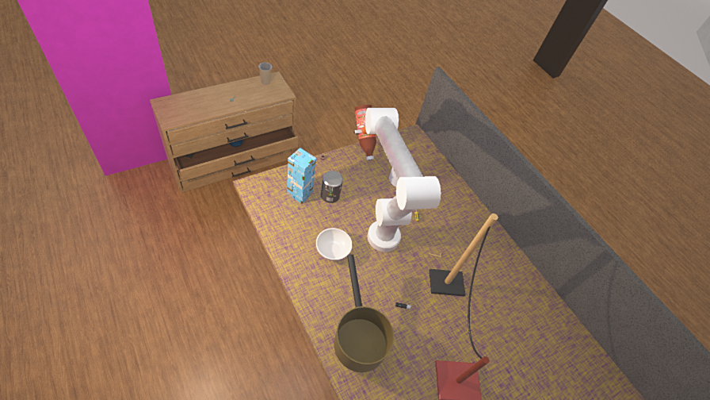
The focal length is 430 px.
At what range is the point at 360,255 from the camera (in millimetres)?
1520

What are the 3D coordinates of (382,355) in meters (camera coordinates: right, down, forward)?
(0.083, 0.473, 1.322)

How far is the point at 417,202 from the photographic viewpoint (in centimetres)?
116.5

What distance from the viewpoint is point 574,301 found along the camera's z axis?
58.45 inches

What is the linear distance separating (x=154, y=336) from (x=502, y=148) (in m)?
1.817

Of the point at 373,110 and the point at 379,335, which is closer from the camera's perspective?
the point at 379,335

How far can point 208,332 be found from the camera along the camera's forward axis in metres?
2.158

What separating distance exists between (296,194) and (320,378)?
3.385 feet

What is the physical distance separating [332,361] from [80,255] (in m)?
1.726

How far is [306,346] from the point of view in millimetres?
2188

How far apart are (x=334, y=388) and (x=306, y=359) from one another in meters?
0.950

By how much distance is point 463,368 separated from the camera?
1323 mm

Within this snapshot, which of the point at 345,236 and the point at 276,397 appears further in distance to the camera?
the point at 276,397

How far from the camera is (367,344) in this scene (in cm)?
133.4

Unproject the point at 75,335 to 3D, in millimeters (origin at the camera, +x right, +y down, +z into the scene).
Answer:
(-1331, 644, 2062)

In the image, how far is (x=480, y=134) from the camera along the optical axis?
162.7 cm

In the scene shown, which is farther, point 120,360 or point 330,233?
point 120,360

